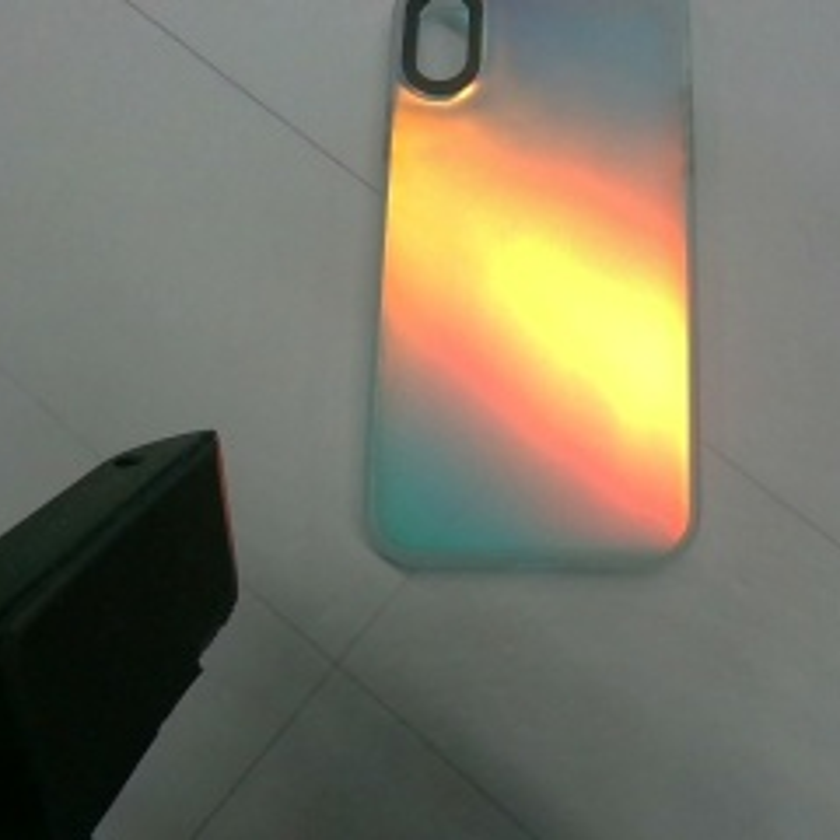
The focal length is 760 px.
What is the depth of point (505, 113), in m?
0.19
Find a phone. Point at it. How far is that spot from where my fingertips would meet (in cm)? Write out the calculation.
Where the fingertips would meet: pixel (590, 463), depth: about 11.2 cm
Phone: pixel (530, 446), depth: about 17.9 cm
Ahead = object depth - fingertip depth = 17.9 - 11.2 = 6.7 cm
Right of the fingertips: about -0.9 cm
Down from the fingertips: about 0.0 cm
Distance = sqrt(ahead^2 + right^2 + down^2) = sqrt(6.7^2 + (-0.9)^2 + 0.0^2) = 6.8 cm
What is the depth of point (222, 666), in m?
0.17
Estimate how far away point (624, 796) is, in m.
0.17
